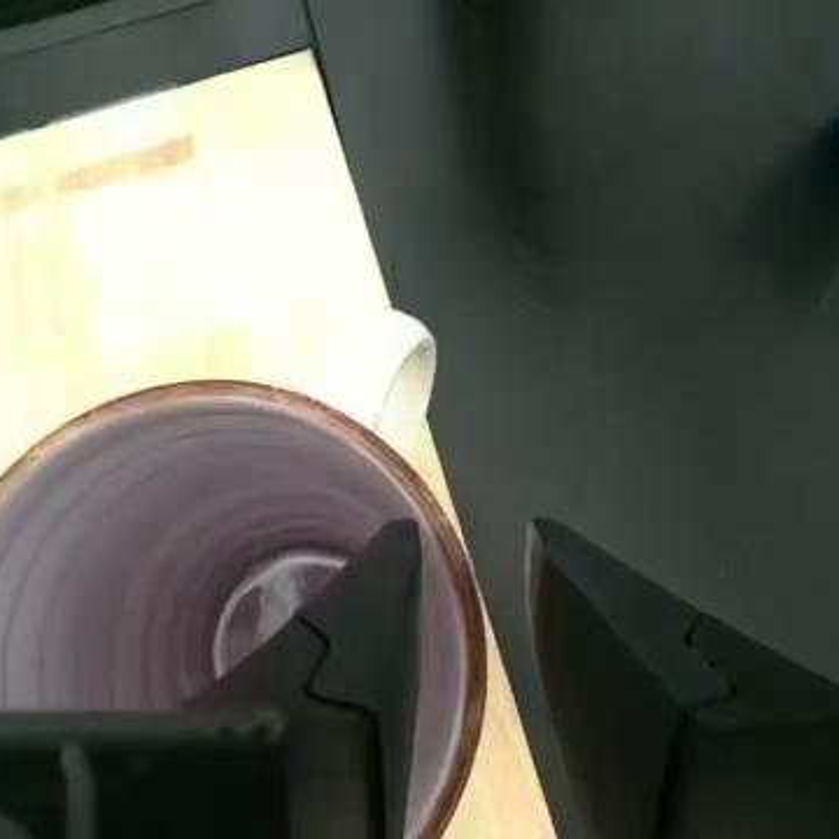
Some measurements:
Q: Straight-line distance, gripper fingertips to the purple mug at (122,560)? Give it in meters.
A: 0.073 metres
